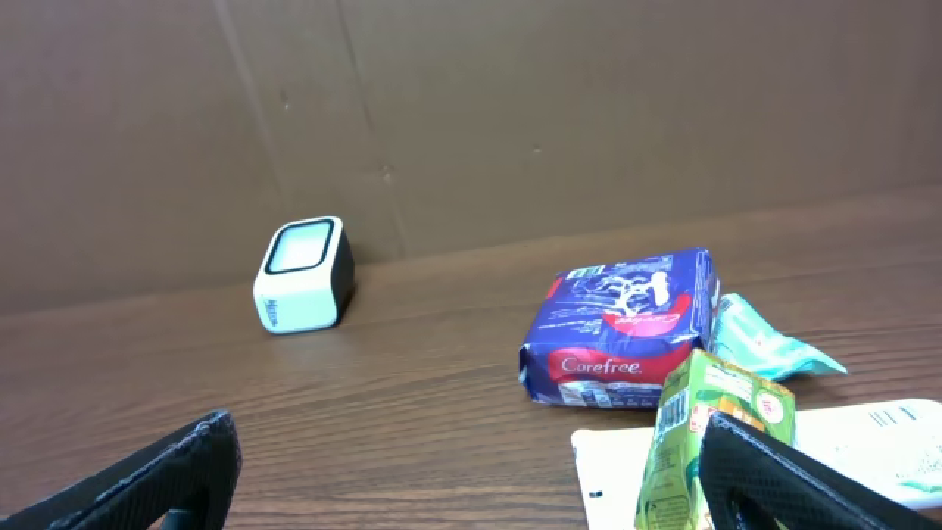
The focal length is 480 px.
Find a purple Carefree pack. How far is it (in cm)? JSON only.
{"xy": [623, 323], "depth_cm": 31.7}
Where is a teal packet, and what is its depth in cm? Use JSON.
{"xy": [751, 345], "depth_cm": 33.3}
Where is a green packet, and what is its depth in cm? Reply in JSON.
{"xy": [708, 384], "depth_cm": 23.5}
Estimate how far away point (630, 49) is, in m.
0.521
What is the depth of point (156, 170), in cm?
64.0
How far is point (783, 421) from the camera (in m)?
0.226
